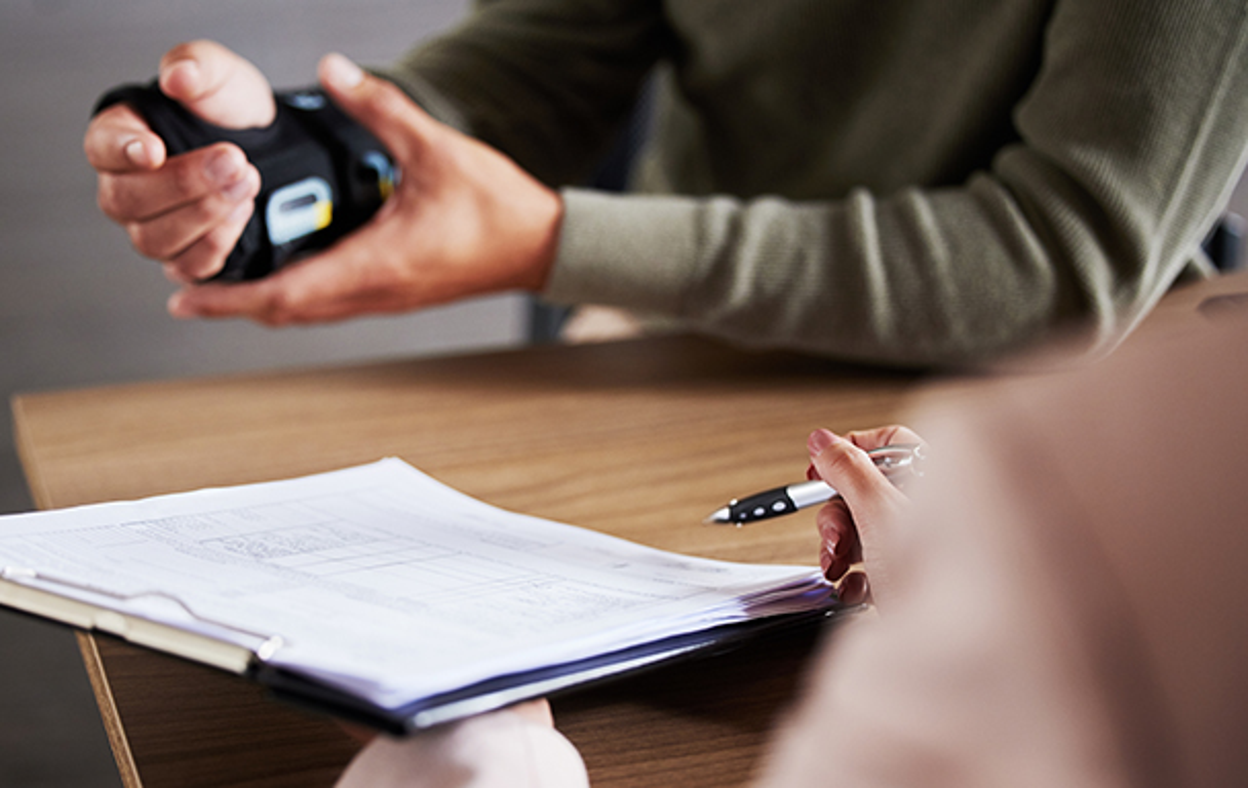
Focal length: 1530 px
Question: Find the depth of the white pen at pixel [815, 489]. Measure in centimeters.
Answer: 78cm

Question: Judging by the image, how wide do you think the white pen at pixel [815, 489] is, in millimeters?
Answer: 11mm

